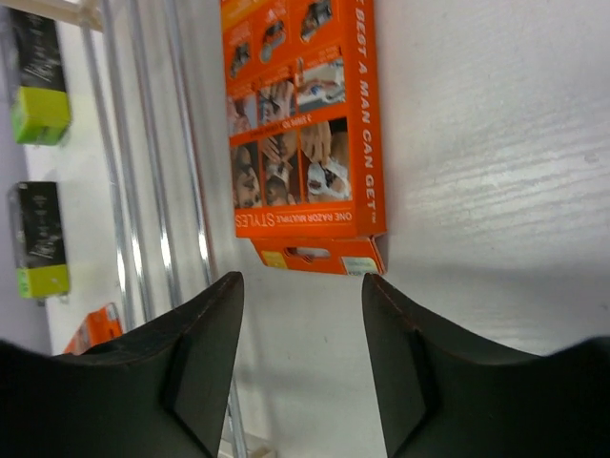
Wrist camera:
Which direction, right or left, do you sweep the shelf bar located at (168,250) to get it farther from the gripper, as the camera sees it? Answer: left
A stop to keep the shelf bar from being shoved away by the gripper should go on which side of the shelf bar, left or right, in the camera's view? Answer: left
